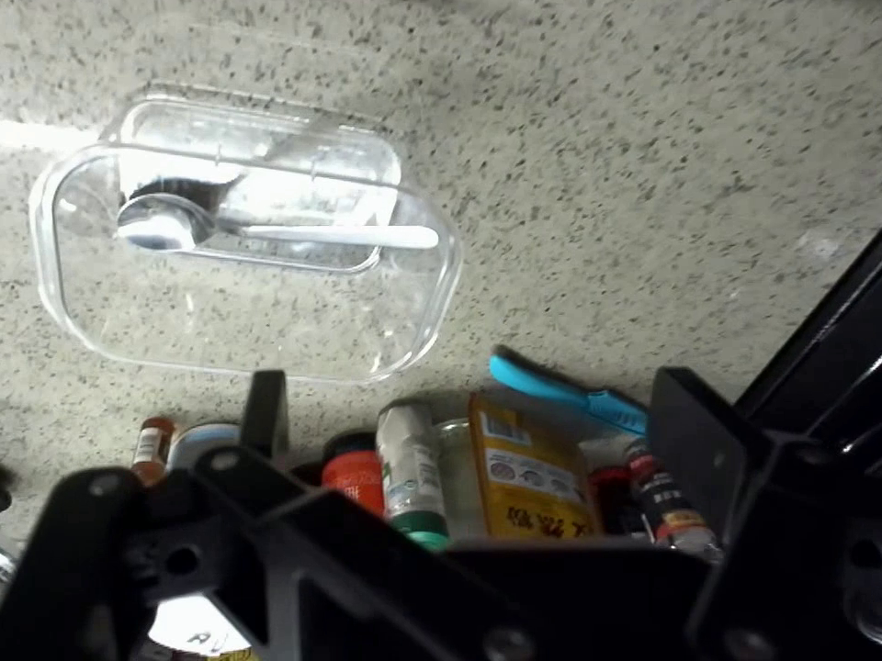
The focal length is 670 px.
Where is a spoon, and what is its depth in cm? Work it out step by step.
Pixel: (165, 223)
Opposite edges: (117, 216), (404, 248)
Size in pixels = sqrt((404 - 117)**2 + (248 - 216)**2) = 289 px
Real size ~ 16.9 cm
Depth = focal length * real size / size in pixels = 670 * 16.9 / 289 = 39.2 cm
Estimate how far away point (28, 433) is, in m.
0.523
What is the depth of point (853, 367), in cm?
46.2
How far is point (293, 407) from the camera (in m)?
0.514
